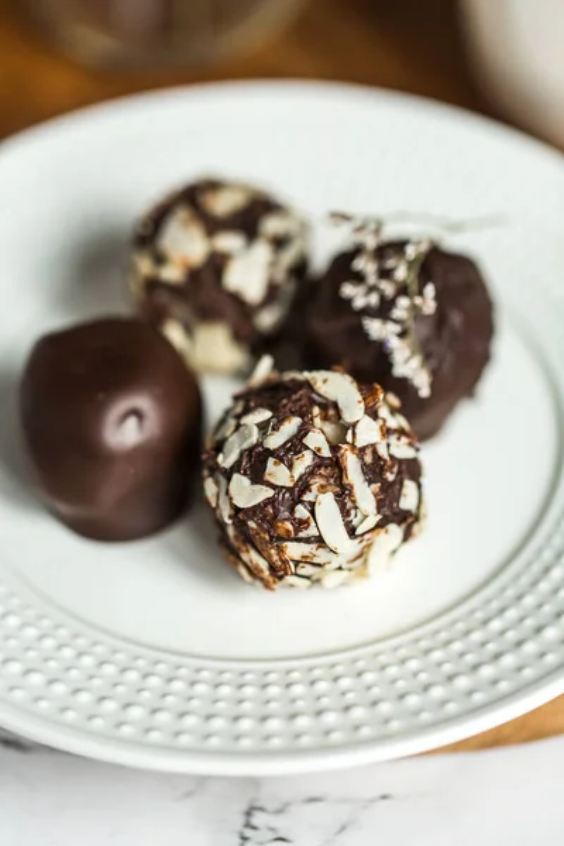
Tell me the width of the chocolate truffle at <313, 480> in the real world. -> 0.033 metres, roughly.
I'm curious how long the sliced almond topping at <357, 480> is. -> About 0.011 metres, I think.
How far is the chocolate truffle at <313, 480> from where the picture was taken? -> 0.286 metres, roughly.
